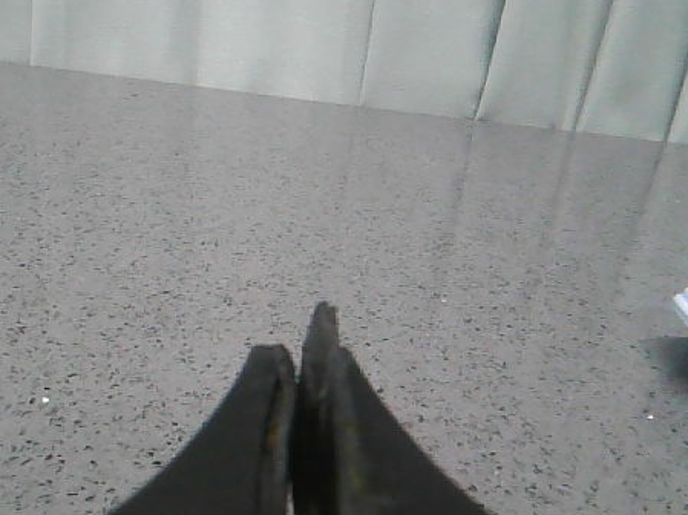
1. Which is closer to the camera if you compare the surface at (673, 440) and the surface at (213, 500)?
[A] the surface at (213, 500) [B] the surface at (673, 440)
A
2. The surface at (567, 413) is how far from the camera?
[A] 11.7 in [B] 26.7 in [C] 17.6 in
A
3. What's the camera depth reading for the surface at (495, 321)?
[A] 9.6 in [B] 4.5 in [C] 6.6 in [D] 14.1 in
D
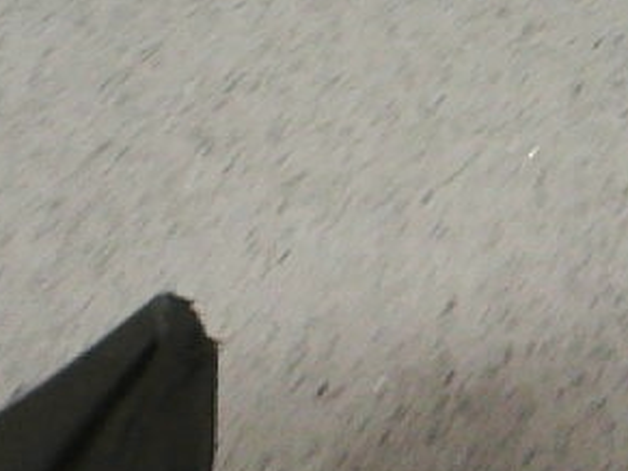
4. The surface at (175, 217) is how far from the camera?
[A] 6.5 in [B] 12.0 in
B
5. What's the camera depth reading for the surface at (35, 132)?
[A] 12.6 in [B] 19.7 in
A
